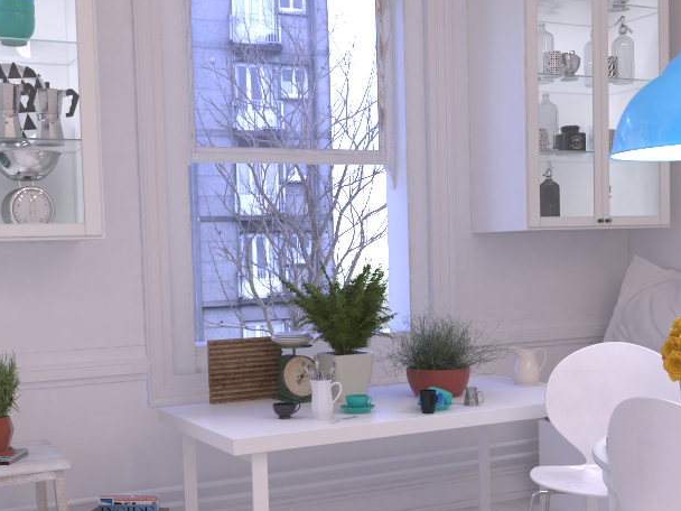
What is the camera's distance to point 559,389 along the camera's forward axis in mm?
3282

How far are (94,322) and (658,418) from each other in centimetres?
231

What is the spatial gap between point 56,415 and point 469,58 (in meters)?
2.38

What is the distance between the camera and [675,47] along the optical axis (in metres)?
4.74

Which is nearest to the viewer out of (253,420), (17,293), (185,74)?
(253,420)

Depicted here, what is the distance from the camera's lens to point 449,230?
450cm

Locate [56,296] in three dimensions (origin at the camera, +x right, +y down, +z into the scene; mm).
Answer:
(-1062, 152, 3673)

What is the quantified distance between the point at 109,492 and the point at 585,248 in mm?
2546

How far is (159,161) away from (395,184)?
1.16m

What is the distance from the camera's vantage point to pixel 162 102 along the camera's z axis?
3.92 meters

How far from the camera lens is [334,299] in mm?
3486

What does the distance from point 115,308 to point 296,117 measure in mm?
1173

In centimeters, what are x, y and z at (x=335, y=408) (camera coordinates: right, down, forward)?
(-2, 54, 346)

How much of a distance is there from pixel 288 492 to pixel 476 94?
6.36ft

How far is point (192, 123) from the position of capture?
161 inches

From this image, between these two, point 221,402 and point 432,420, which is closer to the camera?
point 432,420

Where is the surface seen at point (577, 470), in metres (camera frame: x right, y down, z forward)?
(0.77, 0.70, 3.23)

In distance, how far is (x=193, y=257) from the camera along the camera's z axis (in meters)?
7.44

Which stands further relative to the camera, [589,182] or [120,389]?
[589,182]

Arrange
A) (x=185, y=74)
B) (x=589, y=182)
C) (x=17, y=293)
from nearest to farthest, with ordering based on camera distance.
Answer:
(x=17, y=293) → (x=185, y=74) → (x=589, y=182)

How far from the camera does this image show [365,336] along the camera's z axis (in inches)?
145

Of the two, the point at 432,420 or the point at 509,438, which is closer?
the point at 432,420

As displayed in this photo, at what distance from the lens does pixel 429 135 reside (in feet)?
14.7
